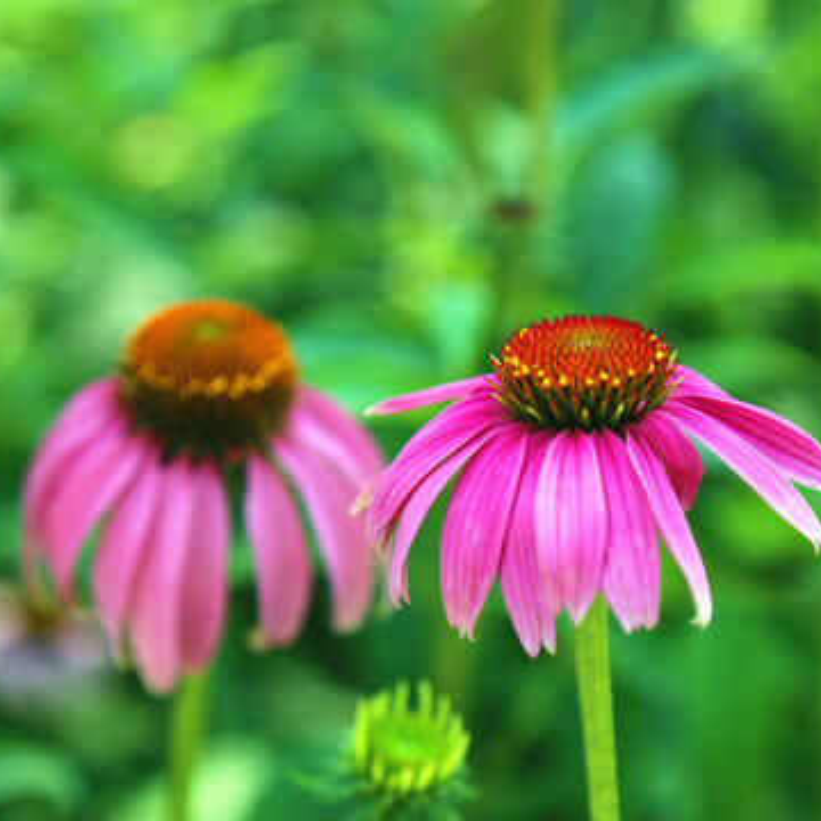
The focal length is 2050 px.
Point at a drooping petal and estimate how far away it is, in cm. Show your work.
Position in the image: (165, 582)
Opposite edges: (151, 689), (181, 459)
Apparent size = sqrt((181 - 151)^2 + (689 - 459)^2) = 232 px
Actual size ≈ 4.5 cm
Distance = focal length * actual size / apparent size = 2050 * 4.5 / 232 = 39.8 cm
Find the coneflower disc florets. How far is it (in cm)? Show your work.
Position in the image: (584, 372)
Opposite edges: (498, 375), (673, 370)
Apparent size = sqrt((673 - 498)^2 + (375 - 370)^2) = 175 px
Actual size ≈ 2.8 cm
Distance = focal length * actual size / apparent size = 2050 * 2.8 / 175 = 32.8 cm
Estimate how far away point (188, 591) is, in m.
0.396
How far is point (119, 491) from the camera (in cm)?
40.9
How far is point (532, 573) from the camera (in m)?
0.310
